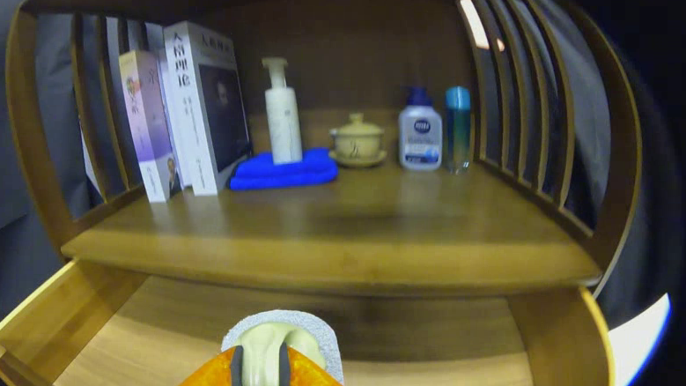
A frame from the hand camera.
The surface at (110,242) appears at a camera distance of 21.4 centimetres.
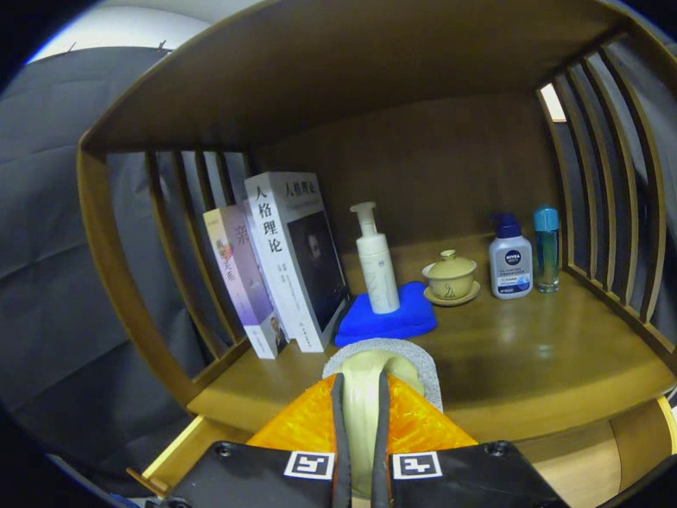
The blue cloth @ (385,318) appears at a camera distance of 36.3 centimetres.
